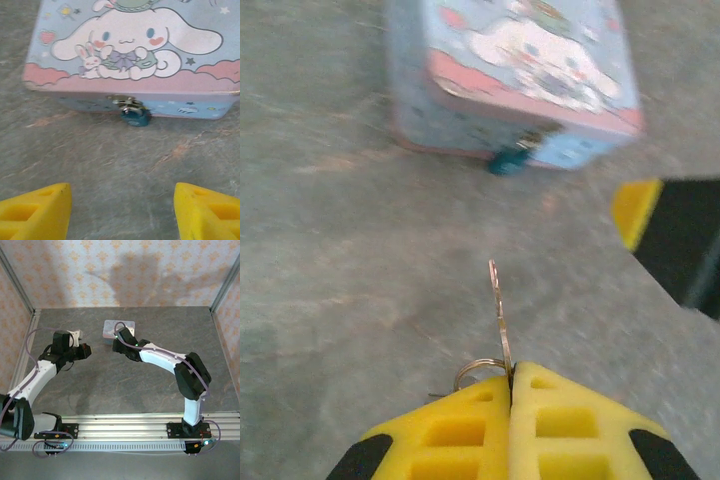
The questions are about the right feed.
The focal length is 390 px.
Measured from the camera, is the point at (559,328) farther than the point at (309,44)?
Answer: Yes
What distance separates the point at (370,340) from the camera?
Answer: 23.3 cm
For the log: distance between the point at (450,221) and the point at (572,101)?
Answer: 11.5 cm
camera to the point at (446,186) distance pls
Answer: 28.3 cm
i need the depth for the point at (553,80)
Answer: 25.2 cm
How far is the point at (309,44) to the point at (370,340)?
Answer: 19.2 cm
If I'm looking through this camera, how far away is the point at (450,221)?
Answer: 27.7 cm
